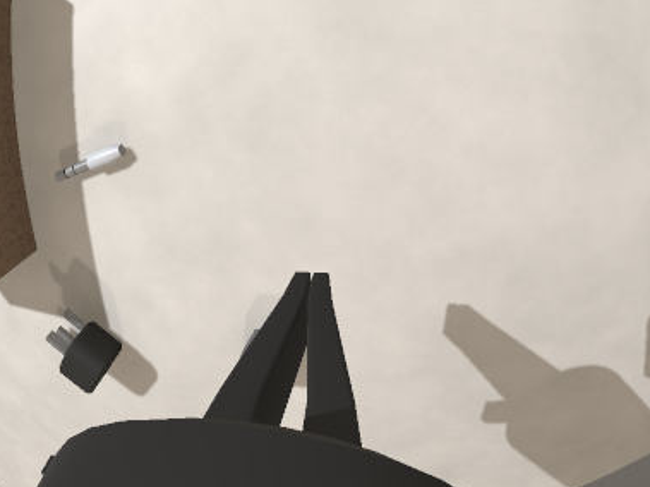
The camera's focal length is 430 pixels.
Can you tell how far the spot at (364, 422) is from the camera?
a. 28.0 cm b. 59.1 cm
a

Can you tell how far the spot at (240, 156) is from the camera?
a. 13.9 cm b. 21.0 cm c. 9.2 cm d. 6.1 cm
b

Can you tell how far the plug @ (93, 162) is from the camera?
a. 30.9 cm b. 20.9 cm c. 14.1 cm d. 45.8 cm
b

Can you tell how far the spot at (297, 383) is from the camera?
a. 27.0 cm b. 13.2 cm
a

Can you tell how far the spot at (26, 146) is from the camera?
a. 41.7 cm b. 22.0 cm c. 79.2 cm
b

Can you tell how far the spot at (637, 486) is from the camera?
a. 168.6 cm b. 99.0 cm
a

